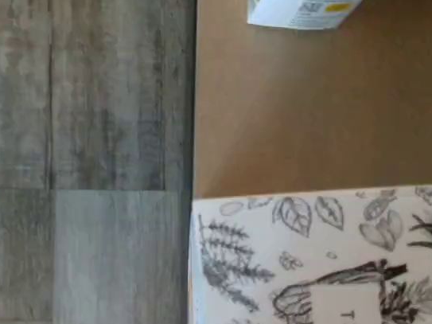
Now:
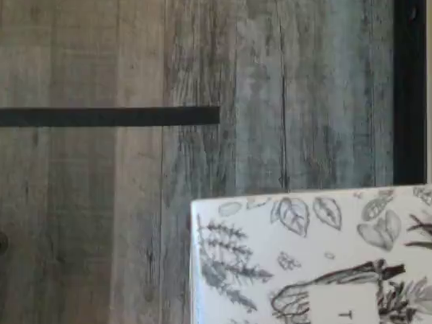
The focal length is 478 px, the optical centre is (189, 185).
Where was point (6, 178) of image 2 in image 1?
out of view
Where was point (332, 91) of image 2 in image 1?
[113, 67]
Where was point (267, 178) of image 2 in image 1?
[26, 176]
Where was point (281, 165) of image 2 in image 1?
[45, 159]
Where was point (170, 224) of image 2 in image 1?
out of view
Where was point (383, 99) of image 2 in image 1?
[177, 78]
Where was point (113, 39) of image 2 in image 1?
out of view
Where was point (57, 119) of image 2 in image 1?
out of view
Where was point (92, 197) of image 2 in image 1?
out of view
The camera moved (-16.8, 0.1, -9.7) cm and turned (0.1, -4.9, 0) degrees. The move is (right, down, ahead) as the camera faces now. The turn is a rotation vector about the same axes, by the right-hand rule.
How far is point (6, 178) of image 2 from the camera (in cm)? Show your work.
Match in image 1: out of view, so can't triangulate
Estimated depth ≈ 47.3 cm
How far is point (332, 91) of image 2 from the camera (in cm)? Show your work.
Match in image 1: (113, 67)
Lens distortion: small
Corrected for the turn = (113, 67) rotated by (-0.1, 4.9, 0) degrees = (154, 69)
Parallax in x = 154 − 332 = -178 px
Pixels from centre = 154 − 189 = -35 px
Depth = (focal length × move right − pixels from centre × move ahead) ÷ parallax = (478 × (-16.8) − (-35) × (-9.7)) ÷ (-178) = (-8030.4 − 339.5) ÷ (-178) = -8369.9 ÷ (-178) = 47.0 cm
